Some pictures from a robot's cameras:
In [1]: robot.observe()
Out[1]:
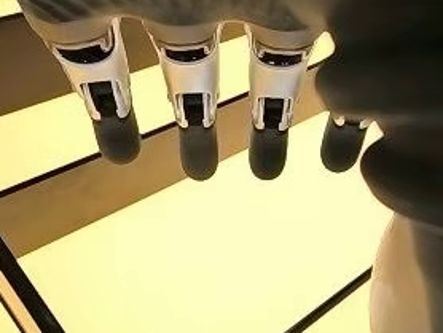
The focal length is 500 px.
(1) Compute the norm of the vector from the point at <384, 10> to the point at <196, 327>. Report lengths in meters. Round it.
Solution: Around 0.78 metres
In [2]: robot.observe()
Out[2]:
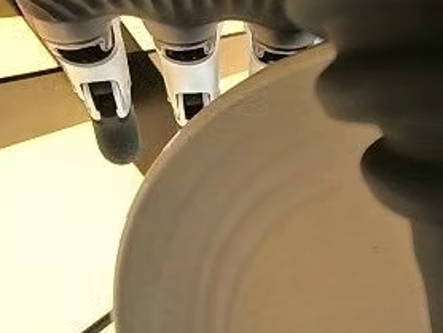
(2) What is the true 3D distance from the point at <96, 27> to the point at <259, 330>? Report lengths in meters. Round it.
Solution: Around 0.10 metres
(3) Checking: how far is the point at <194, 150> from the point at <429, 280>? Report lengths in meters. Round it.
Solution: Around 0.07 metres
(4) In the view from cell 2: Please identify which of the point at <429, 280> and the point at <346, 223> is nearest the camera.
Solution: The point at <429, 280>
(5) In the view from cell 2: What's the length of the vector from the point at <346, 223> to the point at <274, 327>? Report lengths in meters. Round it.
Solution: Around 0.05 metres
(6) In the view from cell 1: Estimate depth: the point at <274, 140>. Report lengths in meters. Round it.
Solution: Around 0.18 metres
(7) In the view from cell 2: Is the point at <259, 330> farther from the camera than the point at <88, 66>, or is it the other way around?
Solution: The point at <259, 330>
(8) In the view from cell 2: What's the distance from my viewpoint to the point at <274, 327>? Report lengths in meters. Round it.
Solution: Around 0.16 metres
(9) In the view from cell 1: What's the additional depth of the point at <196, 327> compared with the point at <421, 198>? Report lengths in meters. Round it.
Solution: Around 0.73 metres
